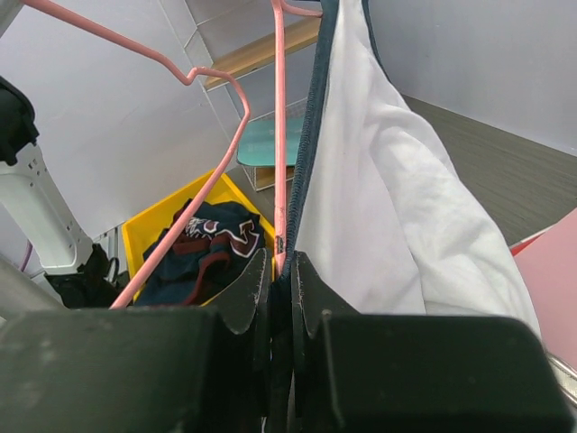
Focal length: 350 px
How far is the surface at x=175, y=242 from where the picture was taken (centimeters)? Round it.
59 centimeters
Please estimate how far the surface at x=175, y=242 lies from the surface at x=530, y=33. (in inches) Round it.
25 inches
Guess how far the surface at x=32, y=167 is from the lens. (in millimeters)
442 millimeters
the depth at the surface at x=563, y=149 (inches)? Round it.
22 inches
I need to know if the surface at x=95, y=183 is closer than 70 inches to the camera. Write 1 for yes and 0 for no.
1
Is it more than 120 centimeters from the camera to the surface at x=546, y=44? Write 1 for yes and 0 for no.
0
